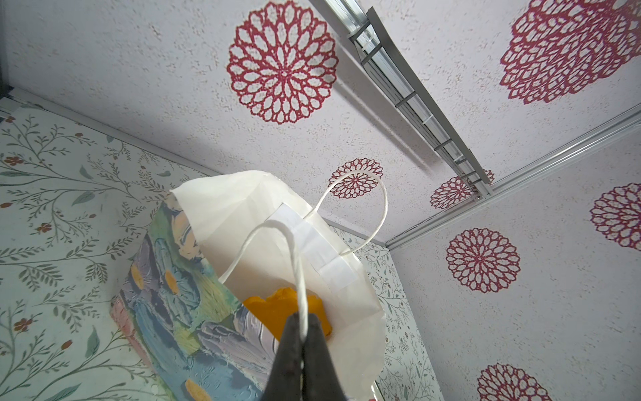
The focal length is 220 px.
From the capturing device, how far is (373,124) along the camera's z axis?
55.0 cm

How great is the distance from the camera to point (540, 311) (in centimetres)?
64.9

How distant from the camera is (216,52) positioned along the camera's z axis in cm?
39.4

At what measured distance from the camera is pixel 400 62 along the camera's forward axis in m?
0.31

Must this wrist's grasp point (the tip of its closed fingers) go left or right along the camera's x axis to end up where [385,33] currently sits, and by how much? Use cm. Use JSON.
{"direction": "right", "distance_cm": 11.7}

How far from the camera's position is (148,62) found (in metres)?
0.39

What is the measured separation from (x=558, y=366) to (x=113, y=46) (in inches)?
47.33

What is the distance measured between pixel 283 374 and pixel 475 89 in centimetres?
66.3

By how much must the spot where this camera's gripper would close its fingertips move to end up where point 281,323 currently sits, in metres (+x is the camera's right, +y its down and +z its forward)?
(-0.024, 0.091, 0.179)

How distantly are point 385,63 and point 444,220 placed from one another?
76.6cm

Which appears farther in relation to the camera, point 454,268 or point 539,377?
point 454,268

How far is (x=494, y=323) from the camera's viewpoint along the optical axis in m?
0.71

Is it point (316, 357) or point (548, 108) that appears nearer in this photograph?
point (316, 357)

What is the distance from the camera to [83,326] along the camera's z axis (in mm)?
282

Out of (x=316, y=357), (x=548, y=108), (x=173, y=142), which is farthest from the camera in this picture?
(x=548, y=108)

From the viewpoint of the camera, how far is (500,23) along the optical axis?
0.42 m

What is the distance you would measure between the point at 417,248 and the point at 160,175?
96.2cm

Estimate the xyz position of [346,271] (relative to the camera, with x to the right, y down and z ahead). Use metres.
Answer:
(0.054, 0.083, 0.274)

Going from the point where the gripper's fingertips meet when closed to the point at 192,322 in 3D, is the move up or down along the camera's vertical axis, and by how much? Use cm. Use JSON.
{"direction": "down", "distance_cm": 4.8}

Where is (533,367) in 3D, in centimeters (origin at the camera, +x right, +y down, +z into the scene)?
(65.0, 43.8, 62.7)

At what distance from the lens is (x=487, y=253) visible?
0.78m

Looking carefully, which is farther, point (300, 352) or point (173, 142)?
point (173, 142)

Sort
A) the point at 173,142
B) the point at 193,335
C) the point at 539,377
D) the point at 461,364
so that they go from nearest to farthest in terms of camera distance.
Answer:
1. the point at 193,335
2. the point at 173,142
3. the point at 539,377
4. the point at 461,364

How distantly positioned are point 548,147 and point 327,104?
729 mm

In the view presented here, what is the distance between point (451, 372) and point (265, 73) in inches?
39.95

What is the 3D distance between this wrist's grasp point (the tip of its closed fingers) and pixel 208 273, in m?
0.10

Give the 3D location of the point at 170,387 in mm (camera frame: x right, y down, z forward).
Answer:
(-164, 220, 280)
